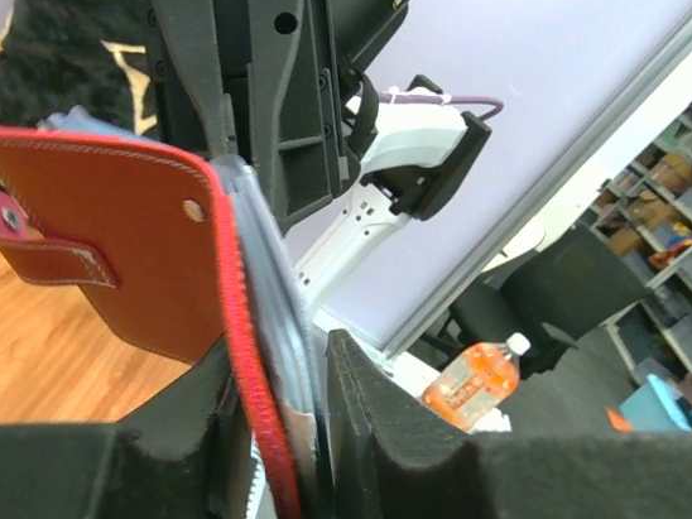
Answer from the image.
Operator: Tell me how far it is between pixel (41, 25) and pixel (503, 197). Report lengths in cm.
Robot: Approx. 67.3cm.
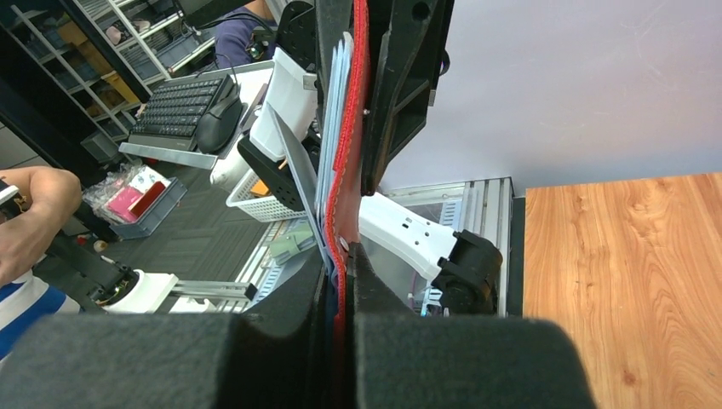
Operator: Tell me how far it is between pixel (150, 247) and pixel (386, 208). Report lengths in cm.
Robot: Approx. 308.9cm.
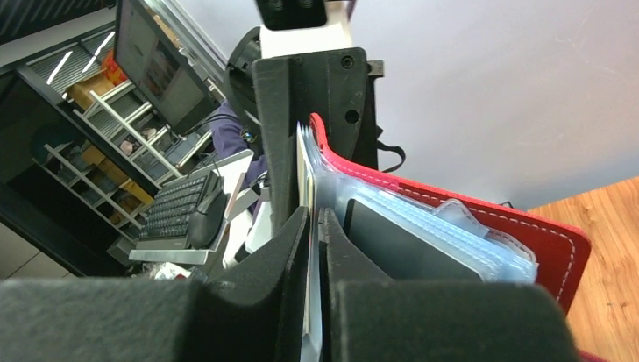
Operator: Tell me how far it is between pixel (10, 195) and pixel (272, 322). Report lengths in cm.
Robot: Approx. 449.2cm.
